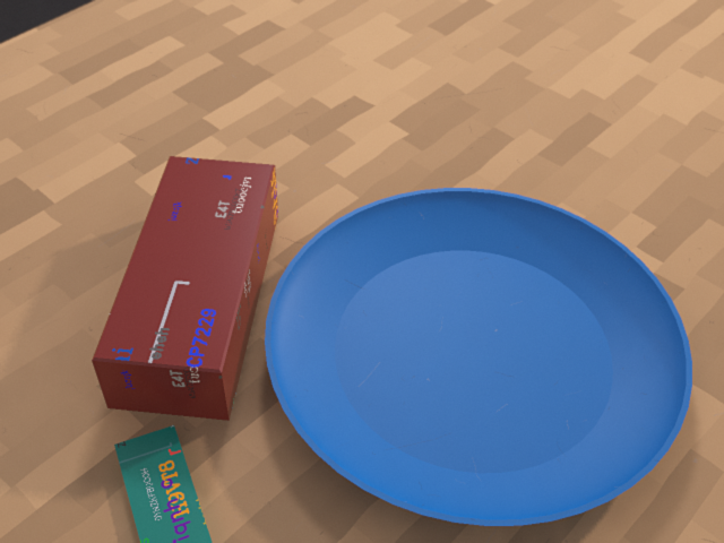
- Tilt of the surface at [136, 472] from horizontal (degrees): 0
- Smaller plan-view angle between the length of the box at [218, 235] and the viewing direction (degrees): 5
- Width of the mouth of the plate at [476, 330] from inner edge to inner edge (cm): 14.7
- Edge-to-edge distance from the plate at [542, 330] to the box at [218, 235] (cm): 0.8
